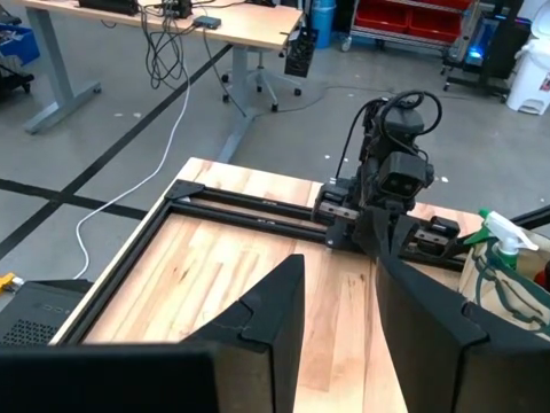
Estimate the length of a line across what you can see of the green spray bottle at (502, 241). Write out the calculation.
Actual span ≈ 4.9 cm
Edge pixels: (497, 252), (512, 223)
Span in the image = √((512 − 497)² + (252 − 223)²) = 33 px
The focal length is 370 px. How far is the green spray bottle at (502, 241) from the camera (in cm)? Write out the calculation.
Distance = focal length × actual span / span in the image = 370 × 4.9 / 33 = 54.9 cm
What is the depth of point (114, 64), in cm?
313.2
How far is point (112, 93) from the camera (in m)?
2.768
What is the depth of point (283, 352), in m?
0.071
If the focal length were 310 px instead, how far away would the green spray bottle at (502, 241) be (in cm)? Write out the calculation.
Distance = focal length × actual span / span in the image = 310 × 4.9 / 33 = 46.0 cm
